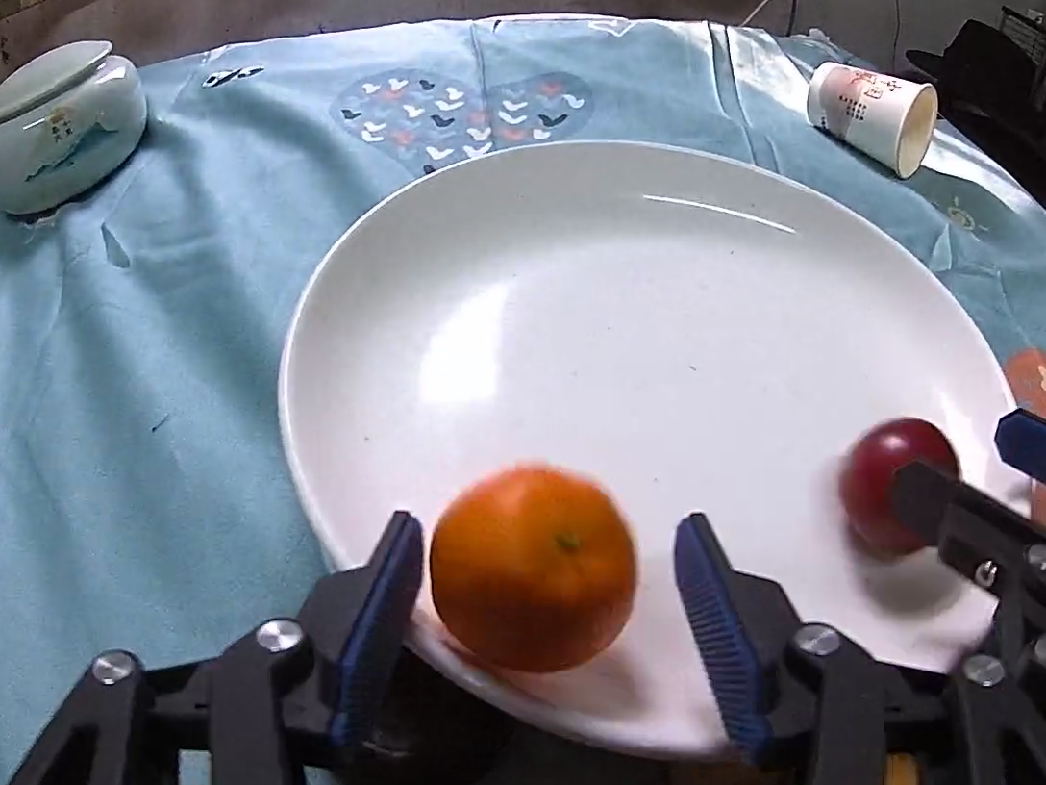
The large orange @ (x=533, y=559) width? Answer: 3.7 cm
